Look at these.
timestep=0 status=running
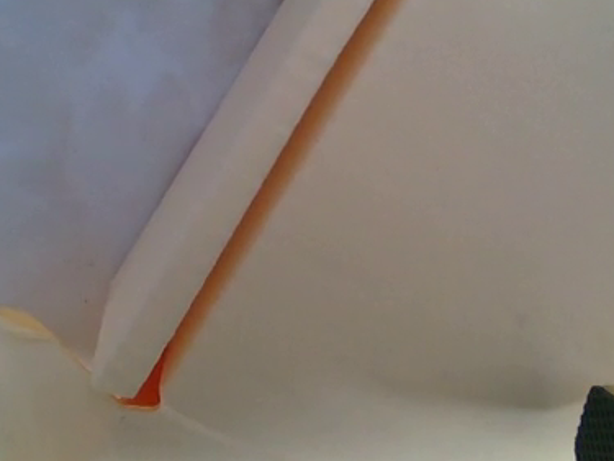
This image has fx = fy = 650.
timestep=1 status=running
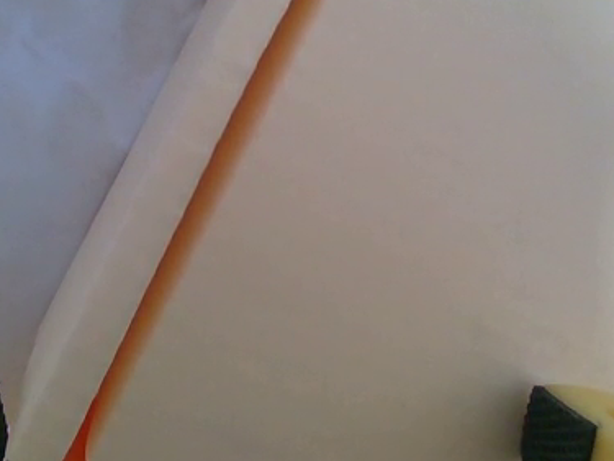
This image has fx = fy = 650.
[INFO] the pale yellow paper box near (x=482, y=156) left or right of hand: right
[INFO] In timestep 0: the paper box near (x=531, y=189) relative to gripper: 4.4cm to the right, 2.4cm up, 2.6cm forward
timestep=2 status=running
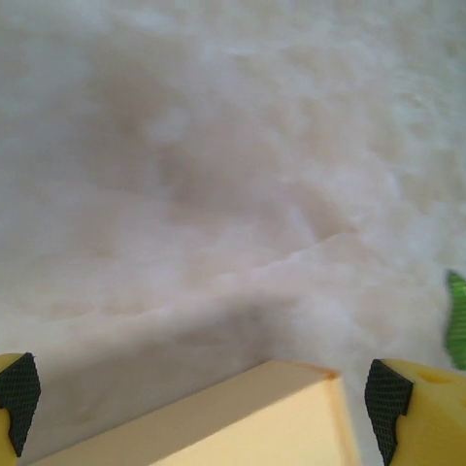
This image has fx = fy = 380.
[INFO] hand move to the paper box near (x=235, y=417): 1.2cm to the right, 4.9cm down, 2.7cm forward
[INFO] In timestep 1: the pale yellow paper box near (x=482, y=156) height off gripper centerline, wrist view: 3.2cm up
